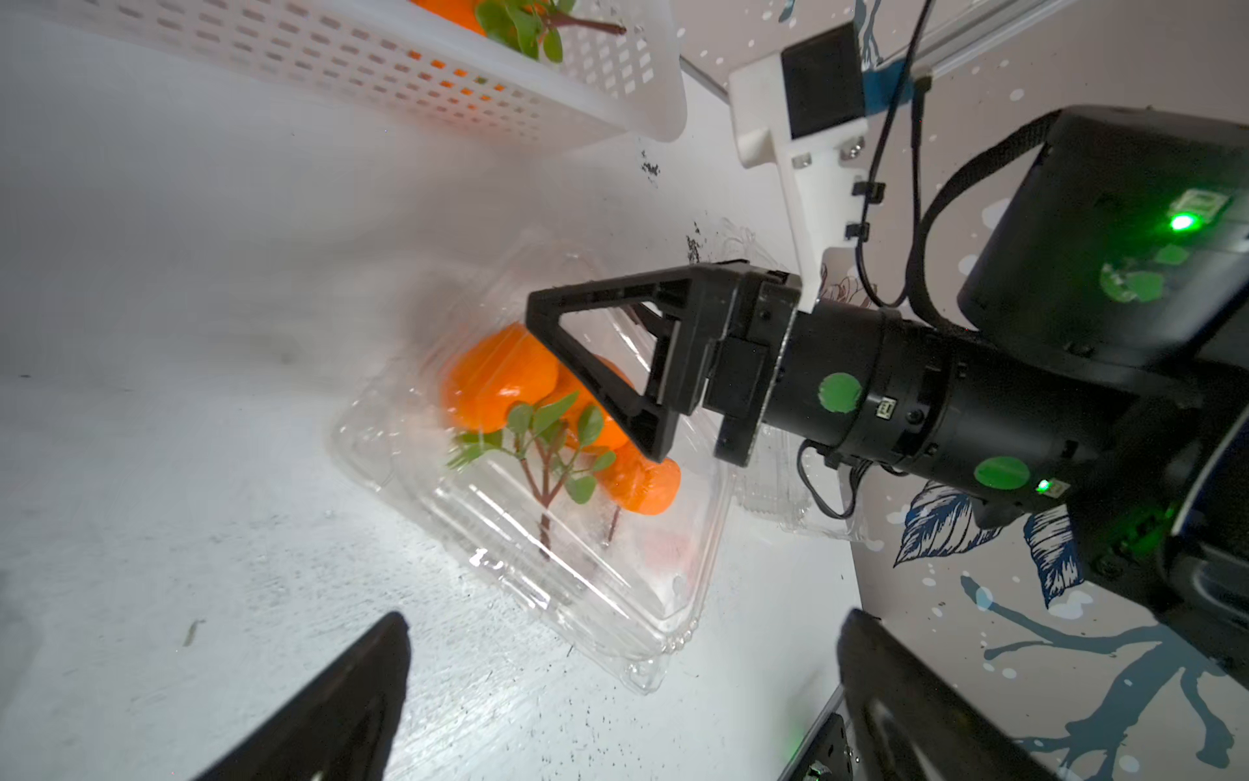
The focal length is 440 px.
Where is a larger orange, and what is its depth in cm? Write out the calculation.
Pixel: (505, 372)
Edges: (473, 347), (514, 403)
Apparent size = sqrt((514 - 473)^2 + (403 - 347)^2) = 69 px
True size: about 3.8 cm
Distance = focal length * true size / apparent size = 440 * 3.8 / 69 = 24.2 cm
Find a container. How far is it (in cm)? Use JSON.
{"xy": [609, 584], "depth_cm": 31.3}
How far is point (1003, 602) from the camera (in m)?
0.559
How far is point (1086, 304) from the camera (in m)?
0.120
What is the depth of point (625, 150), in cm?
40.8
